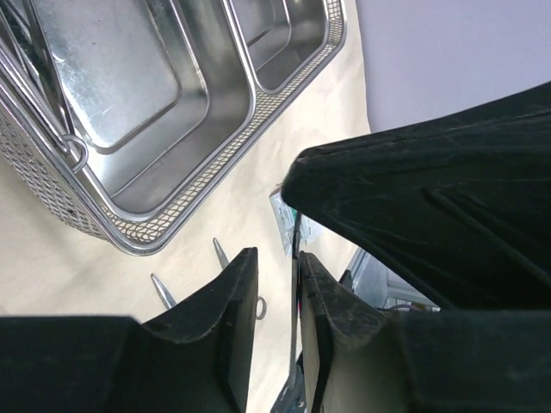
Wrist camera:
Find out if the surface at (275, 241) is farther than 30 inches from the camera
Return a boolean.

False

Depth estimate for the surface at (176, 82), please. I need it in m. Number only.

0.293

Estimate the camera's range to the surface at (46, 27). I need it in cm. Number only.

20.8

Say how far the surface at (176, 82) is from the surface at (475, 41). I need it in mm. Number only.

478

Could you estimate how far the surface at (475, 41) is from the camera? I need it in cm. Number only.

54.6

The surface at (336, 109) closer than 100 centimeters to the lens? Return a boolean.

True

